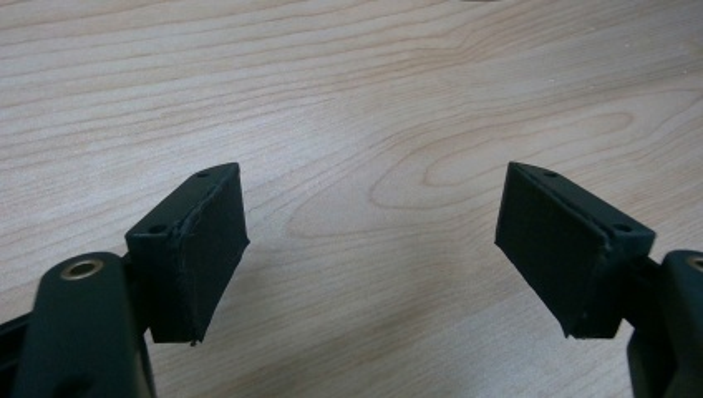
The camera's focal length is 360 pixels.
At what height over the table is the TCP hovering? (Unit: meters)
0.017 metres.

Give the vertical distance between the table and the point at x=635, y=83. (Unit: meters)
0.000 metres.

